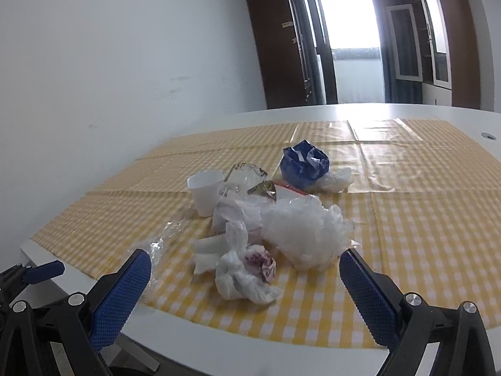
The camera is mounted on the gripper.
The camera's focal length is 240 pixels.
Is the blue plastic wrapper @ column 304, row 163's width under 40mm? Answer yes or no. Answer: no
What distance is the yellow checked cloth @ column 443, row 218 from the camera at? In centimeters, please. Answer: Estimated at 24.8cm.
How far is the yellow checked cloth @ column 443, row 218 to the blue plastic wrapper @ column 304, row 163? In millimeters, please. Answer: 248mm
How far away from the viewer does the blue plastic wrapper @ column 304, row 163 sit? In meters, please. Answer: I'd say 0.390m.
